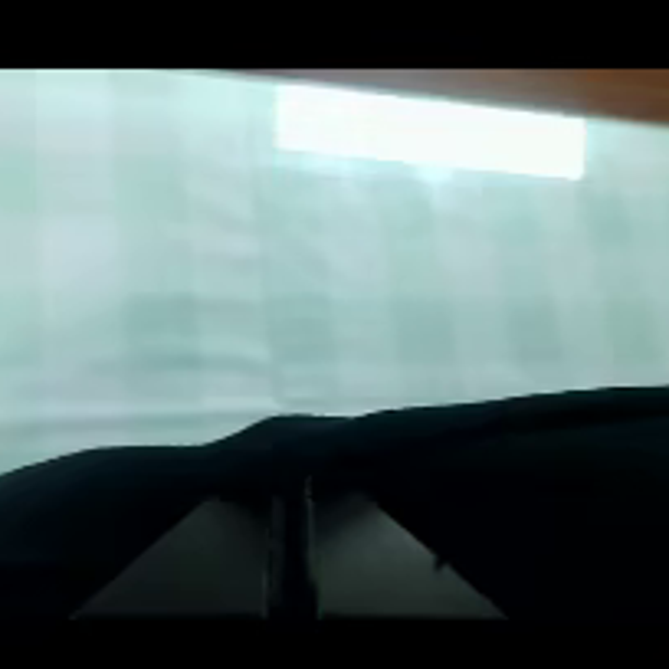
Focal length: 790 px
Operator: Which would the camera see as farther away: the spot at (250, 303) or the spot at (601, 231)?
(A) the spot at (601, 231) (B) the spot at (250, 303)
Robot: A
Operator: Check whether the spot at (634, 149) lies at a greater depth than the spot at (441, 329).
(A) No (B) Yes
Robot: B
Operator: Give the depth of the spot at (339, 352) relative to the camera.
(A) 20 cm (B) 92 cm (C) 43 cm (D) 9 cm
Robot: C
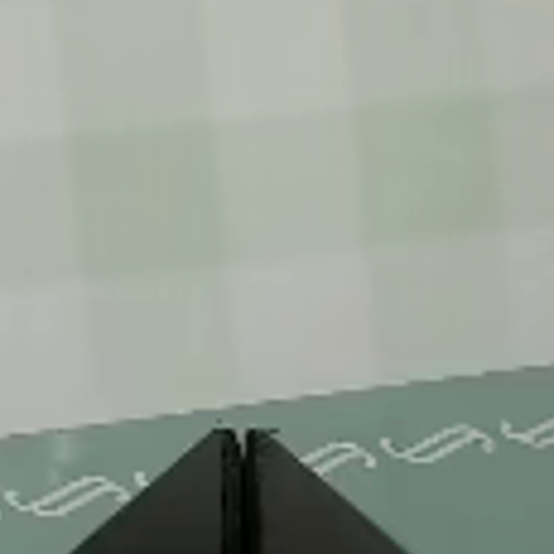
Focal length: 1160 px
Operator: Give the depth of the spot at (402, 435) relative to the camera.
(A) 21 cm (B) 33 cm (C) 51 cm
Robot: B
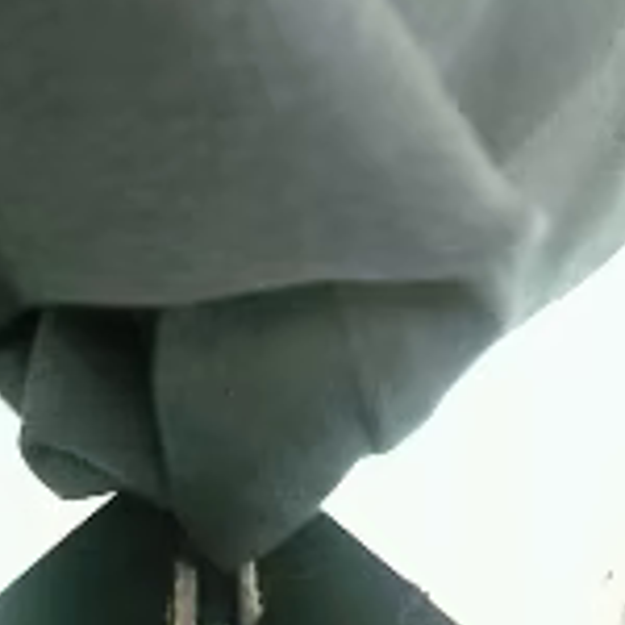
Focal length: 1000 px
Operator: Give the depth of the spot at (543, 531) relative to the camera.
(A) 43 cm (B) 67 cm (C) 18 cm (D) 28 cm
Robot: A
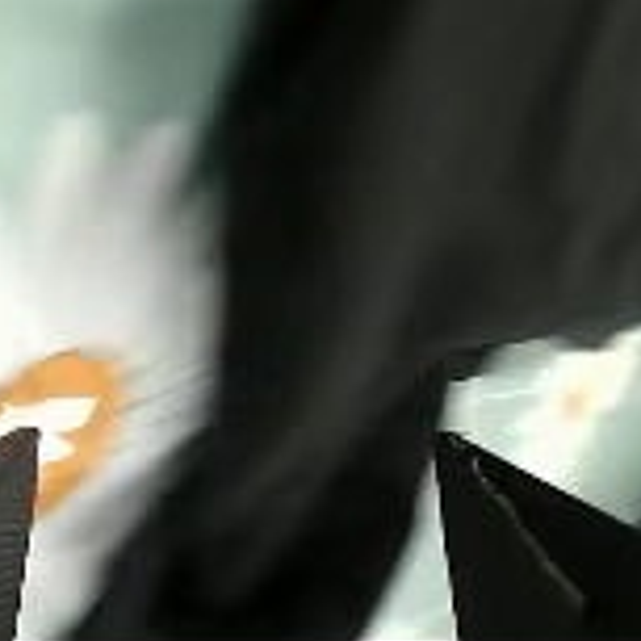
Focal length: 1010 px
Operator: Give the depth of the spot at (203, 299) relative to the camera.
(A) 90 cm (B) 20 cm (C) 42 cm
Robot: B
